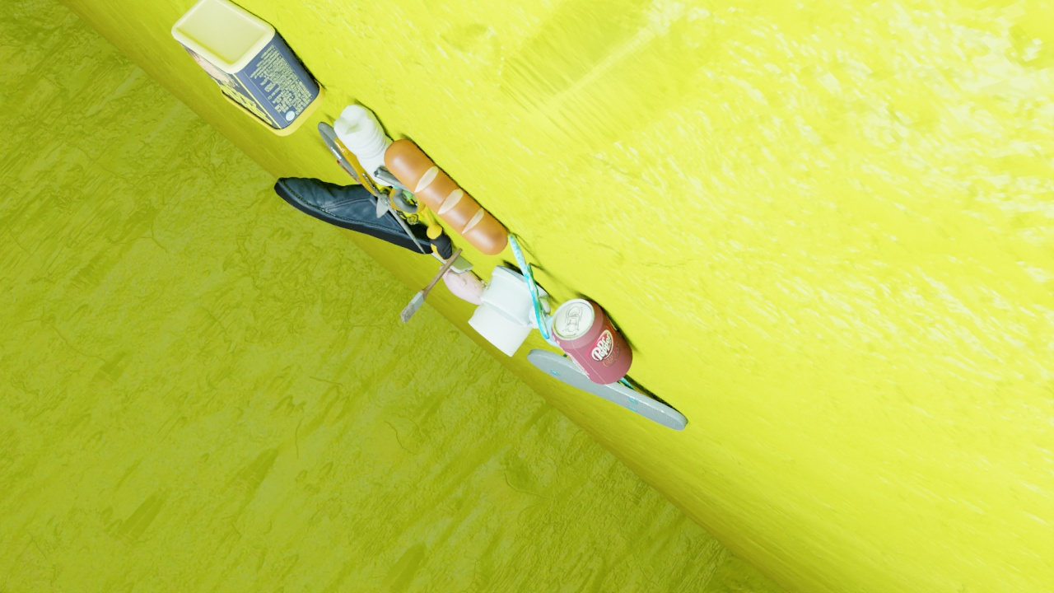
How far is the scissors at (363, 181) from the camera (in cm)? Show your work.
Edge pixels: (318, 123), (421, 253)
True size across the line of sight ≈ 21.8 cm
Size in the image = sqrt((421 - 318)^2 + (253 - 123)^2) = 166 px
Focal length ≈ 760 px
Distance from the camera = focal length * true size / size in the image = 760 * 21.8 / 166 = 99.8 cm
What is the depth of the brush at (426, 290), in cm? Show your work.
Edge pixels: (459, 249), (401, 320)
True size across the line of sight ≈ 14.2 cm
Size in the image = sqrt((459 - 401)^2 + (320 - 249)^2) = 92 px
Distance from the camera = focal length * true size / size in the image = 760 * 14.2 / 92 = 117.3 cm
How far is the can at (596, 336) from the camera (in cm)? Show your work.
Edge pixels: (563, 303), (619, 380)
True size across the line of sight ≈ 11.0 cm
Size in the image = sqrt((619 - 563)^2 + (380 - 303)^2) = 95 px
Distance from the camera = focal length * true size / size in the image = 760 * 11.0 / 95 = 88.0 cm
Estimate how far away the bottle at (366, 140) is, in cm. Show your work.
Edge pixels: (335, 120), (389, 184)
True size across the line of sight ≈ 9.4 cm
Size in the image = sqrt((389 - 335)^2 + (184 - 120)^2) = 84 px
Distance from the camera = focal length * true size / size in the image = 760 * 9.4 / 84 = 85.0 cm
